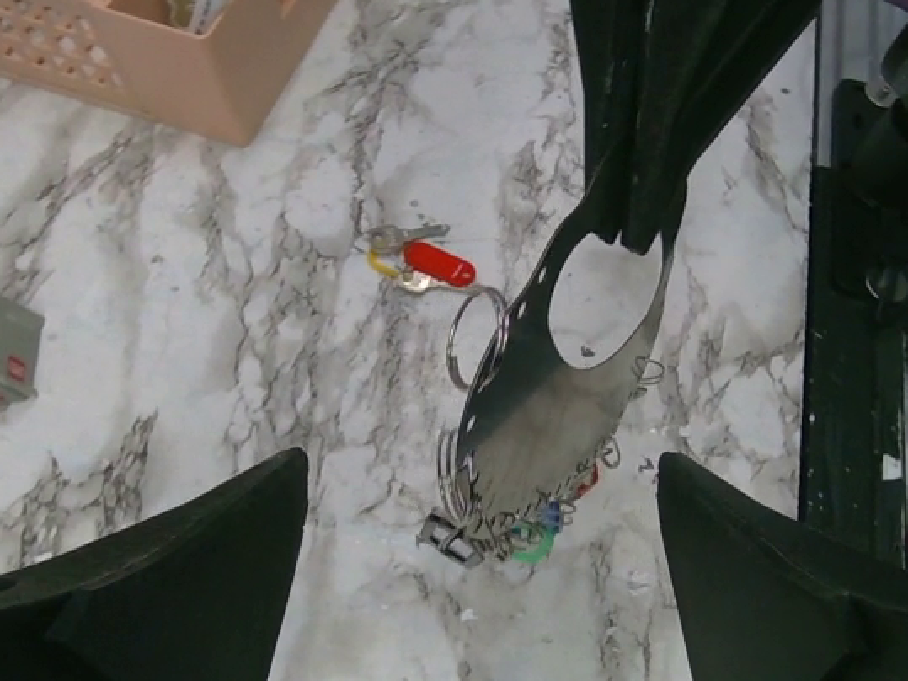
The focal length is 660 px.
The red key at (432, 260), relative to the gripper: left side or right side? left
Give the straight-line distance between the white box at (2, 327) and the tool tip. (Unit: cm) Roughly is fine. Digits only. 34
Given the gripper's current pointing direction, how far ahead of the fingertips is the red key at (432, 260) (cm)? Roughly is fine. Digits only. 25
